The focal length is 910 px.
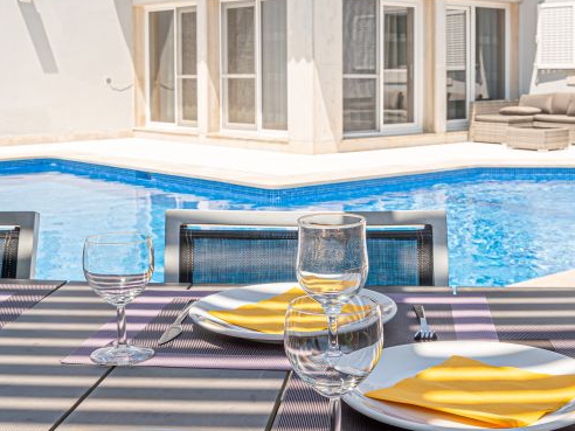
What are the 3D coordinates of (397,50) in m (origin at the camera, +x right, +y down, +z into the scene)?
(1.44, -2.16, 11.68)

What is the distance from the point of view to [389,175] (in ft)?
29.3

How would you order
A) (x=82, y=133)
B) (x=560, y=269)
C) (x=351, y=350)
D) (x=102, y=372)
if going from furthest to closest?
(x=82, y=133), (x=560, y=269), (x=102, y=372), (x=351, y=350)

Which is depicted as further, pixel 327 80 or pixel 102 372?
pixel 327 80

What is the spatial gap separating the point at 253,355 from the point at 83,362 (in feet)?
0.88

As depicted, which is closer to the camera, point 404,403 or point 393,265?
point 404,403

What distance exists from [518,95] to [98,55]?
6.06 m

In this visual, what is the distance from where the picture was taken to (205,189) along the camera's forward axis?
354 inches

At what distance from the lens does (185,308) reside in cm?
177

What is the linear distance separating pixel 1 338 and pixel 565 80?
1197 centimetres

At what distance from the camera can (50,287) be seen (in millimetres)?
1972

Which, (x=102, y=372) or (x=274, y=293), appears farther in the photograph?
(x=274, y=293)

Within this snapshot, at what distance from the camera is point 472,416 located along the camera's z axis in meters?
1.19

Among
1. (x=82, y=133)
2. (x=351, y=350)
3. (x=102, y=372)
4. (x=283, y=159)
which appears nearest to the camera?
(x=351, y=350)

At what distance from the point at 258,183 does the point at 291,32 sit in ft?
9.67

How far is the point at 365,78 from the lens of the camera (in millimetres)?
11325

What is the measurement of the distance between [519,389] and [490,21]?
1221cm

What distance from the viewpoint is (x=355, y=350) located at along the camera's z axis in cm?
108

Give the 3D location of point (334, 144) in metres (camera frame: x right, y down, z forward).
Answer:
(0.56, -0.86, 10.77)

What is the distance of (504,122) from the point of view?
11.8 m

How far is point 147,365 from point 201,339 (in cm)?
15

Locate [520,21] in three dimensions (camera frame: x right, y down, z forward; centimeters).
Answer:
(339, -283, 1297)

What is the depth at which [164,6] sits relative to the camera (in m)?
12.6
